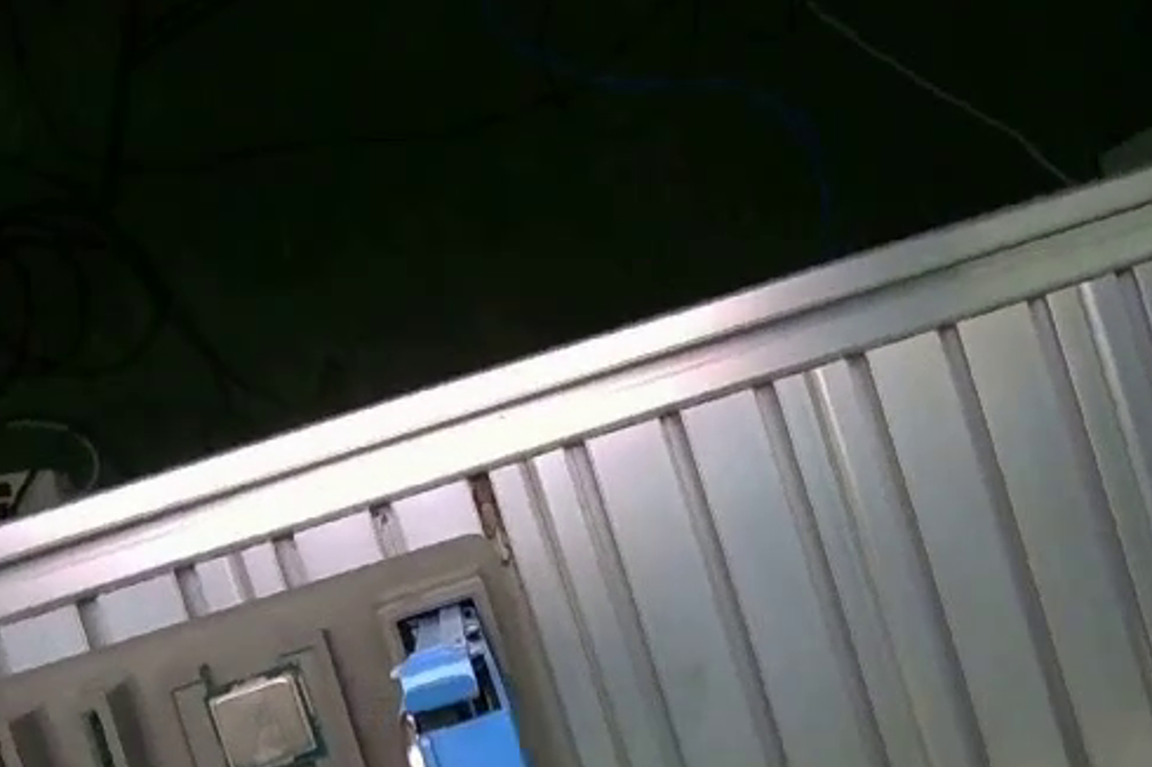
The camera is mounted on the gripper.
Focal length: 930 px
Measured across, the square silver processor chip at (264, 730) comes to 3.4 cm.
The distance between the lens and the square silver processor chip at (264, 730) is 33.8 cm.
